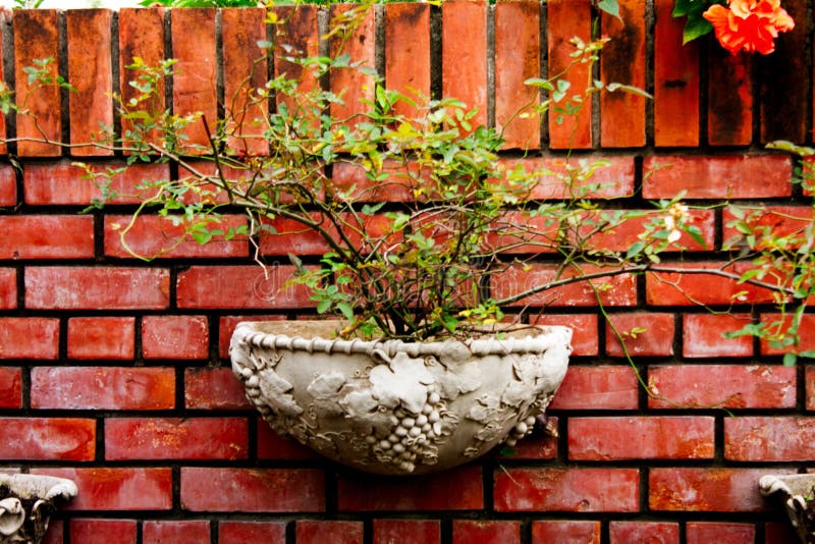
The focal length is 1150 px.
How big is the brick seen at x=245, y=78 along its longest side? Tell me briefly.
0.7 feet end to end.
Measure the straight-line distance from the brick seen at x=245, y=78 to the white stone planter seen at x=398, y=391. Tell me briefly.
Roughly 1.7 feet in a straight line.
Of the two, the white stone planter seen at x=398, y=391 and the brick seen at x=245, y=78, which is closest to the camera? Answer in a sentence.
The white stone planter is the nearer one.
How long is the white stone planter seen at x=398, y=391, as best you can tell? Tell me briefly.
Around 1.2 feet, longest side.
